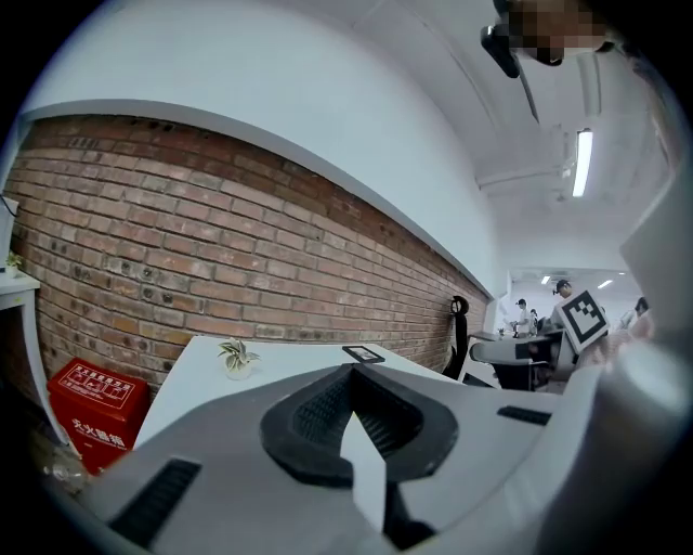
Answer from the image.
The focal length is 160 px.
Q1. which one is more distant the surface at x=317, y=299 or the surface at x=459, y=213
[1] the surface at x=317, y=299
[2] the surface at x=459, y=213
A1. [2]

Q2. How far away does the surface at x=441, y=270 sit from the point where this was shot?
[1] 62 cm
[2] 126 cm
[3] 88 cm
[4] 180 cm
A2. [2]

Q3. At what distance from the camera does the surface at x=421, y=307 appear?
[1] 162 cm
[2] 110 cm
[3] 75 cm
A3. [2]

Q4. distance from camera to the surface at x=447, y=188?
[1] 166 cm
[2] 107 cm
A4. [2]

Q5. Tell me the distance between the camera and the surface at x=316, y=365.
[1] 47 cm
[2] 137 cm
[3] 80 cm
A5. [1]

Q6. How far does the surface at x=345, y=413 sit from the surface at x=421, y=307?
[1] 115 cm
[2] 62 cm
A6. [1]

